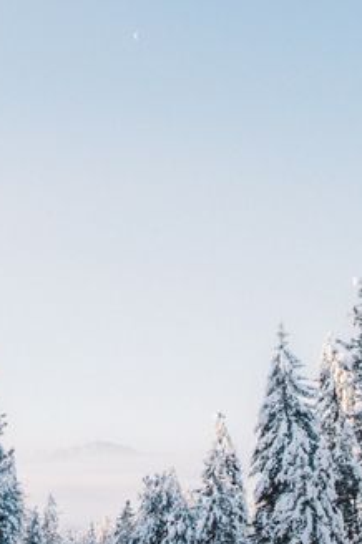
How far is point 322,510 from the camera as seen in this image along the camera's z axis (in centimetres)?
3144

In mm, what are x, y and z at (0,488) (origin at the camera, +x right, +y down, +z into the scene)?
(-10644, 12739, 39186)

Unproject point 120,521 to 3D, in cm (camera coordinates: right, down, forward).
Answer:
(-676, 2733, 7410)

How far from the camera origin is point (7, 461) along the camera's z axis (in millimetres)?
44286

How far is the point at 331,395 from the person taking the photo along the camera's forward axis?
36.4 metres

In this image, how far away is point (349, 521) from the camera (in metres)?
35.5

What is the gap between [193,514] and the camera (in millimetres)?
50164

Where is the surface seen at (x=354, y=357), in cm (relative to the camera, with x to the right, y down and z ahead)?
(757, 373, 3020)

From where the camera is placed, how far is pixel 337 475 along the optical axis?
112ft

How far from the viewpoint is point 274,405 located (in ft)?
113

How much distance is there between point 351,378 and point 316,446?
4.21 m

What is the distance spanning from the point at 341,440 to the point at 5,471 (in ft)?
72.5

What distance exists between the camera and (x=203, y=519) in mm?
42790

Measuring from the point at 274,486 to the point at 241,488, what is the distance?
489 inches

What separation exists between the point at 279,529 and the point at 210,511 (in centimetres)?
1200

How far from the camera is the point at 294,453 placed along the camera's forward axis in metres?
32.4
